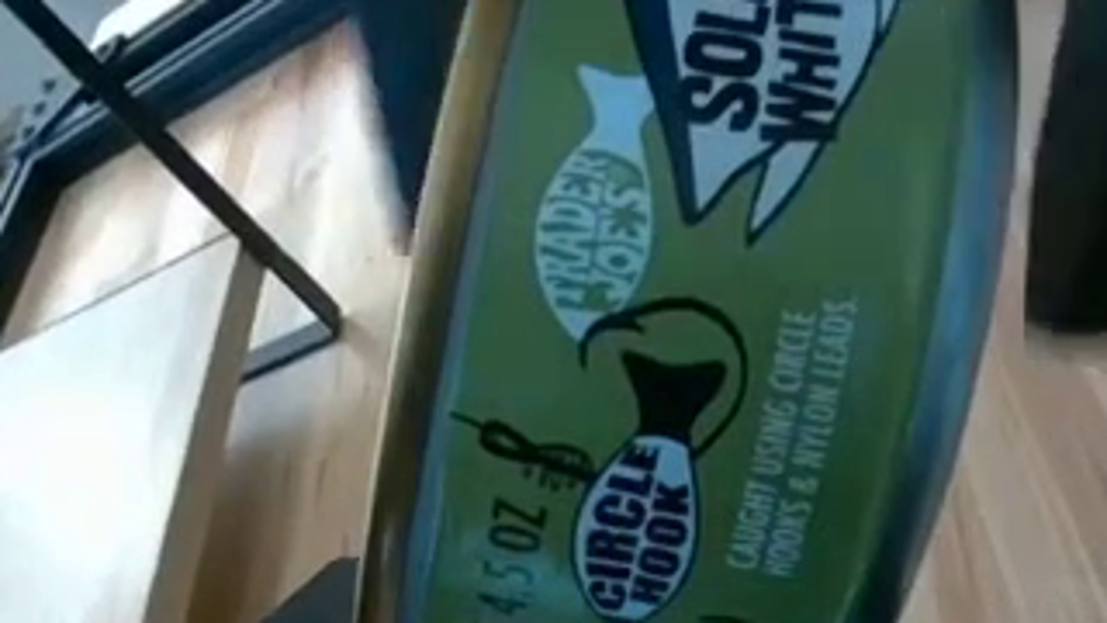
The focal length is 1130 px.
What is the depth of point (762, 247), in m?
0.066
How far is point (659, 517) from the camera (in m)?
0.070
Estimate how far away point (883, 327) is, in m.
0.066
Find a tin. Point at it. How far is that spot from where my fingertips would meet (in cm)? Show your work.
Where the fingertips would meet: pixel (553, 615), depth ≈ 11.0 cm
Tin: pixel (707, 247), depth ≈ 6.7 cm
Ahead = object depth - fingertip depth = 6.7 - 11.0 = -4.3 cm
Right of the fingertips ≈ 0.5 cm
Down from the fingertips ≈ -2.9 cm
Total distance = √(ahead² + right² + down²) = √((-4.3)² + 0.5² + (-2.9)²) = 5.2 cm
